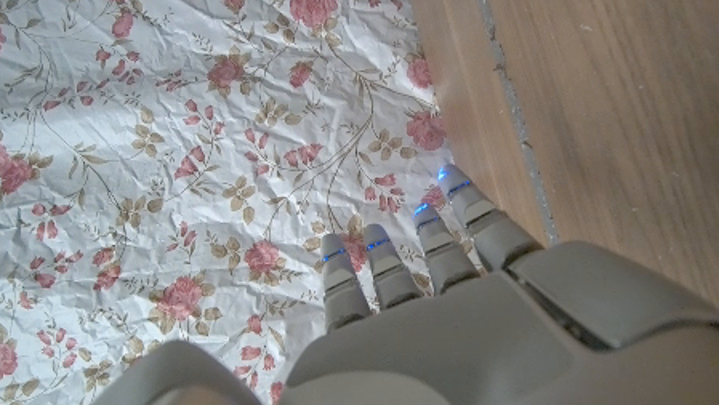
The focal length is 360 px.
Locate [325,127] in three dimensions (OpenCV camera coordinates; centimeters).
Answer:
(-4.7, -10.3, 55.0)

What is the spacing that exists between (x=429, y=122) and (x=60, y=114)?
22.25 inches

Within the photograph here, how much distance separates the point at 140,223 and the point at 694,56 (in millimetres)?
621

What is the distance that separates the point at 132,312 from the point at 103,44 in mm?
405

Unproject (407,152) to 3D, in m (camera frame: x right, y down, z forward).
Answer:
(0.074, -0.067, 0.532)

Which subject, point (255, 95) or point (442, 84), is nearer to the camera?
point (442, 84)

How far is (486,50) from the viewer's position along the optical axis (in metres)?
0.297

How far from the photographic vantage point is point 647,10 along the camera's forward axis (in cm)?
12.7

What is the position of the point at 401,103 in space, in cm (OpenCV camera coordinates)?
(6.7, -14.0, 55.4)

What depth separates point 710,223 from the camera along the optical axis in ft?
0.390

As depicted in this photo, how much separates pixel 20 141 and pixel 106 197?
0.169 meters

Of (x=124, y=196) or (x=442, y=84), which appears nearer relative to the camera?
(x=442, y=84)

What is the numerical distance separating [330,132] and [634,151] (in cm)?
43.7

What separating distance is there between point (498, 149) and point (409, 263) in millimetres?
226

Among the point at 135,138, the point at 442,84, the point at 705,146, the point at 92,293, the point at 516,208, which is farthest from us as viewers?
the point at 135,138

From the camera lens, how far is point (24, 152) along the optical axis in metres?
0.609

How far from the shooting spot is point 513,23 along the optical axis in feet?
0.777

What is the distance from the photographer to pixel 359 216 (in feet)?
1.697

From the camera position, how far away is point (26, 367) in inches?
21.02

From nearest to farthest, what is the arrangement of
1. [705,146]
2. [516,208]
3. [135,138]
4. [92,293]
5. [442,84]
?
[705,146], [516,208], [442,84], [92,293], [135,138]

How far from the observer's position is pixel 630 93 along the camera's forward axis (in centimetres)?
14.5

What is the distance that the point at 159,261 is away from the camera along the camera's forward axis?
534 mm

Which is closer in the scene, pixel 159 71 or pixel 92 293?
pixel 92 293
